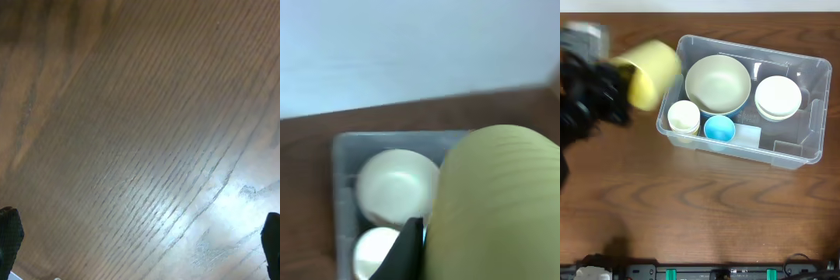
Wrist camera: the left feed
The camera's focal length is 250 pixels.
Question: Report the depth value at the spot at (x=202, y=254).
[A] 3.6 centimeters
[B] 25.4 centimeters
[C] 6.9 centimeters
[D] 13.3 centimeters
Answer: B

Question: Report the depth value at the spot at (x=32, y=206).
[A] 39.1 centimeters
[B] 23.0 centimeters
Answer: B

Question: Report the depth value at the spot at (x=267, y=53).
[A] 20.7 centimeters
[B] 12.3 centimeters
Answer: A

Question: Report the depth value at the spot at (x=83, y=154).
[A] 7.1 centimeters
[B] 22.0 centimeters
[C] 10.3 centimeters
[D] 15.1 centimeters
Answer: B

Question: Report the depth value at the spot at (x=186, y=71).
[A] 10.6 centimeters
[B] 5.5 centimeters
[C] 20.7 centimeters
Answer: C

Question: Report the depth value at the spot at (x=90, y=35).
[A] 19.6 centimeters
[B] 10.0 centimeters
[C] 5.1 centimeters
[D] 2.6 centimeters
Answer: A

